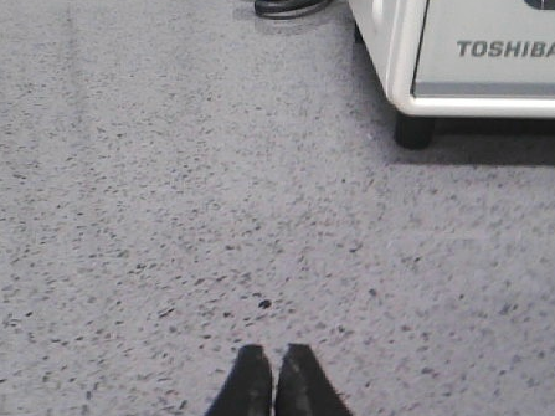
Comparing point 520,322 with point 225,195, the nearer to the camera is point 520,322.
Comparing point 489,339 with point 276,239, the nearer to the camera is point 489,339.
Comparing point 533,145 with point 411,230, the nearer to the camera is point 411,230.
